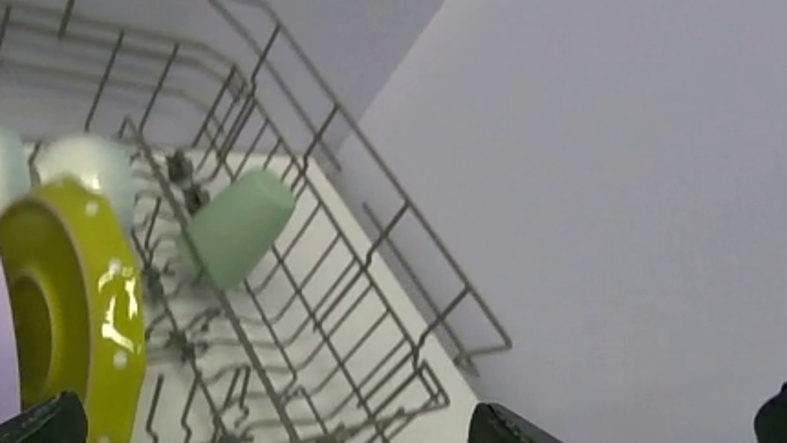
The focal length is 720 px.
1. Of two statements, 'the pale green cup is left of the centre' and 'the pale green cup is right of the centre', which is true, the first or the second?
the first
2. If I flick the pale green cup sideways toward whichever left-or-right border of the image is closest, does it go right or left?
left
